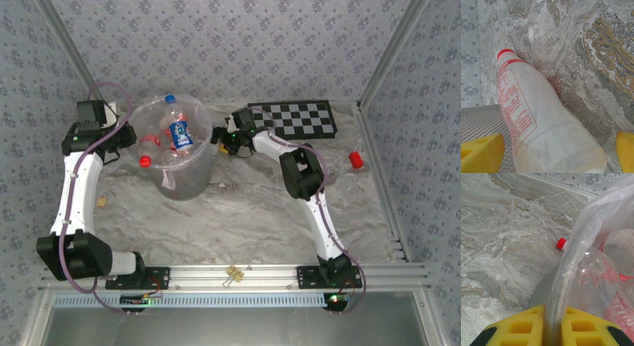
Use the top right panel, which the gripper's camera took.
### Compared to the point at (536, 143), how much farther from the lens is the point at (480, 36), in m?
roughly 0.388 metres

### Camera distance of the red-capped bottle located at (540, 122), in m?
roughly 0.086 metres

### Is it the point at (601, 32) or the point at (557, 44) that's closer to the camera?
the point at (601, 32)

### The red-capped bottle located at (540, 122) to the point at (491, 96), how far, in m?
roughly 0.362 metres

### The point at (515, 30) and the point at (491, 96): how much farther off is the second one, in m?
roughly 0.182 metres

